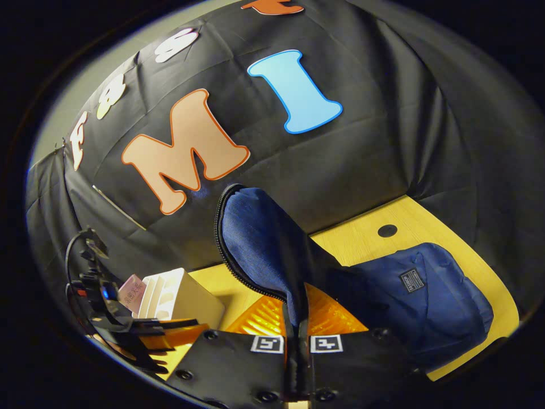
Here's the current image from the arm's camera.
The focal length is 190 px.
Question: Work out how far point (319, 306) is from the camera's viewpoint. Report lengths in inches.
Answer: 3.7 in

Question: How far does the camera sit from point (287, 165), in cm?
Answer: 43.7 cm

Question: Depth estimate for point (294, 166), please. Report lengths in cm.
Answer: 43.7 cm

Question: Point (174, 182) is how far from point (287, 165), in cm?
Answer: 33.0 cm

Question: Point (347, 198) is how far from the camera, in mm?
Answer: 473 mm

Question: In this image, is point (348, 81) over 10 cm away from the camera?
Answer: yes

